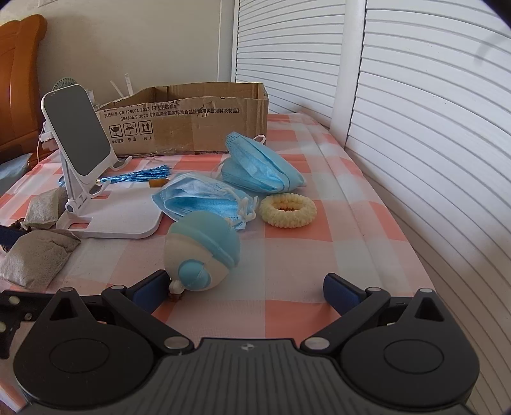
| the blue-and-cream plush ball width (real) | 4.6 centimetres. |
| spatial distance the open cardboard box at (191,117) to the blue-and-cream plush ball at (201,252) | 22.0 centimetres. |
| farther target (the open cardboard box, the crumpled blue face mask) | The open cardboard box. |
